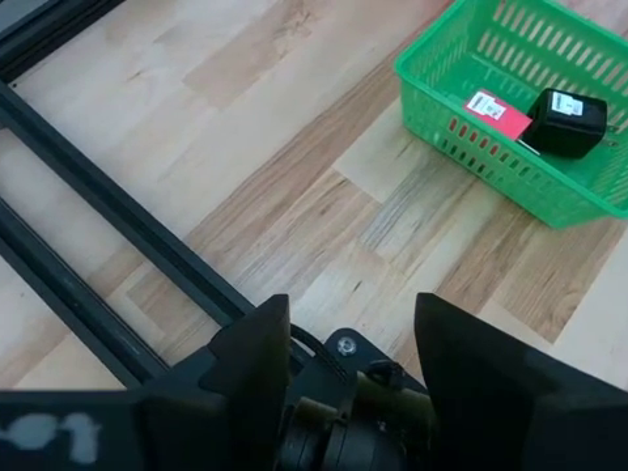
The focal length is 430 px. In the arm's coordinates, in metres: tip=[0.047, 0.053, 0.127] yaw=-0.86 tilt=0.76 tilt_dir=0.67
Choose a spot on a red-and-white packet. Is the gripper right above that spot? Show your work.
Red-and-white packet: pixel (499, 111)
Going straight down, the gripper lands at: (331, 367)
Offset right in the image: about 0.106 m
Offset up in the image: about 0.151 m
Image right, in the arm's axes = (cos(yaw), sin(yaw)) = (cos(-0.86), sin(-0.86)) = (0.652, -0.758)
Image up, in the arm's axes = (-sin(yaw), cos(yaw)) = (0.758, 0.652)
Move = offset right * image right + offset up * image up = 0.106 * (0.652, -0.758) + 0.151 * (0.758, 0.652) = (0.184, 0.018) m
Target = tip + move = (0.047, 0.053) + (0.184, 0.018) = (0.231, 0.071) m
Distance to move = sqrt(0.184^2 + 0.018^2) = 0.185 m
Lined up (within 0.02 m)? 0.185 >= 0.02, so no
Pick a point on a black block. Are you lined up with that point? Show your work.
Black block: pixel (568, 121)
Going straight down, the gripper lands at: (331, 367)
Offset right in the image: about 0.150 m
Offset up in the image: about 0.145 m
Image right, in the arm's axes = (cos(yaw), sin(yaw)) = (cos(-0.86), sin(-0.86)) = (0.652, -0.758)
Image up, in the arm's axes = (-sin(yaw), cos(yaw)) = (0.758, 0.652)
Move = offset right * image right + offset up * image up = 0.150 * (0.652, -0.758) + 0.145 * (0.758, 0.652) = (0.208, -0.019) m
Target = tip + move = (0.047, 0.053) + (0.208, -0.019) = (0.255, 0.034) m
Distance to move = sqrt(0.208^2 + (-0.019)^2) = 0.209 m
Lined up (within 0.02 m)? 0.209 >= 0.02, so no
